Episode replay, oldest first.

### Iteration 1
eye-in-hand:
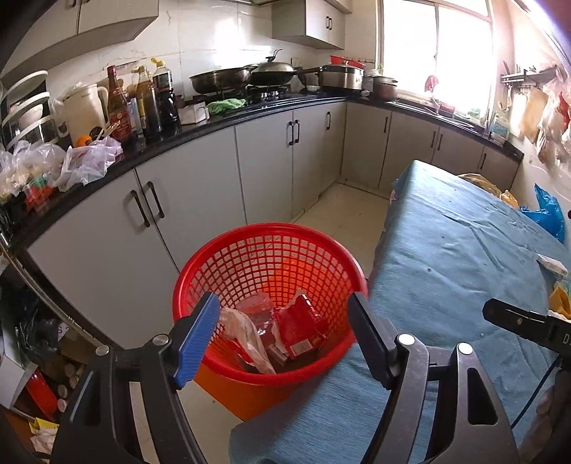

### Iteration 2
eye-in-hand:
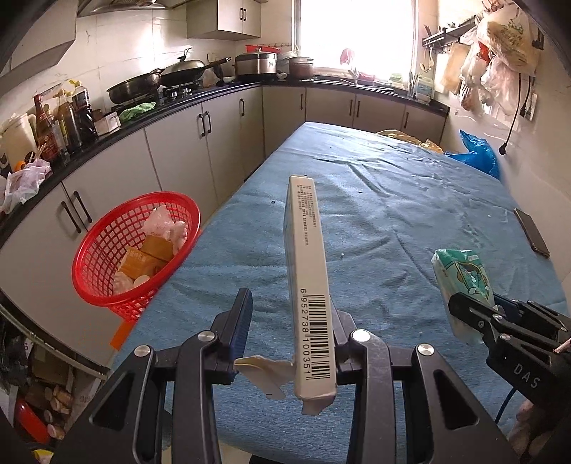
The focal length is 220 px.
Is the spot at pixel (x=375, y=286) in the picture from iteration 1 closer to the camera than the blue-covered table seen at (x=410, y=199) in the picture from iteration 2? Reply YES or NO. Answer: YES
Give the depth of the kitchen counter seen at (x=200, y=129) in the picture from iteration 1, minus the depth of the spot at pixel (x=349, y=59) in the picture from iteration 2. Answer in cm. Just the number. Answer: -70.0
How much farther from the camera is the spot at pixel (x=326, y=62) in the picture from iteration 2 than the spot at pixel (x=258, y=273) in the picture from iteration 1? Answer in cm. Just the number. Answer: 124.6
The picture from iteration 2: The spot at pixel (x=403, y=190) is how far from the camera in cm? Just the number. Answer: 32.8
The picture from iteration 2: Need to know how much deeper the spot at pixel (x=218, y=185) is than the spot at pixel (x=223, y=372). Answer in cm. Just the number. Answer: 125.5
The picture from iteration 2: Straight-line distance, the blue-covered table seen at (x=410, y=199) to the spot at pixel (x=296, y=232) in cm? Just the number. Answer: 29.7
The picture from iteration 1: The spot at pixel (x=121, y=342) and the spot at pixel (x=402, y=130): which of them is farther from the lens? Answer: spot at pixel (x=402, y=130)
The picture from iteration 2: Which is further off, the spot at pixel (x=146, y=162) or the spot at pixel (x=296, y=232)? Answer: spot at pixel (x=146, y=162)
